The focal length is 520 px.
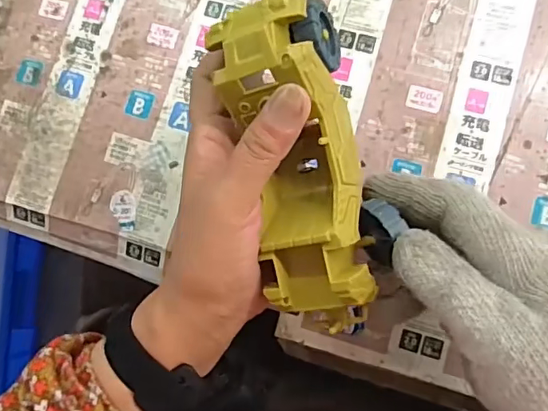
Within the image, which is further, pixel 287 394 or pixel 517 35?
pixel 287 394

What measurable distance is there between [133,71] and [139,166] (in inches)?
2.91

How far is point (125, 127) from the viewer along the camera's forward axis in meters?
0.382

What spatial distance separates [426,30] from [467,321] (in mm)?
221

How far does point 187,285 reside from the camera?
257 mm

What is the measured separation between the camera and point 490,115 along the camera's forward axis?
356mm

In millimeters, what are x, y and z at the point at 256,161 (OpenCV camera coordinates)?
(-9, -21, 246)

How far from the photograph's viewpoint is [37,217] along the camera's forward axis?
0.389 meters

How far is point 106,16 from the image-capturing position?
1.304ft

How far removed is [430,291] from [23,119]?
0.326 m

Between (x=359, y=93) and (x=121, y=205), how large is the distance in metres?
0.190

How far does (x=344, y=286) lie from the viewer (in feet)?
0.814

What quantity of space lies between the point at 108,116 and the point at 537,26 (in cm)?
31.3

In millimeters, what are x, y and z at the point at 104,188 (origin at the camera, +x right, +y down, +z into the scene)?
(-126, -13, 378)

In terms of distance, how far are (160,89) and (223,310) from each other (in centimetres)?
19.4

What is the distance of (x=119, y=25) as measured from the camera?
1.295 ft

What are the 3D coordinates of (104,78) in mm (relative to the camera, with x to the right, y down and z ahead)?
(-130, -97, 391)

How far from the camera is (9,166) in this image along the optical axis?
392 millimetres

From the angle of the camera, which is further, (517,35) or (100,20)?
(100,20)

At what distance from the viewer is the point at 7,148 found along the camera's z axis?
0.396 m
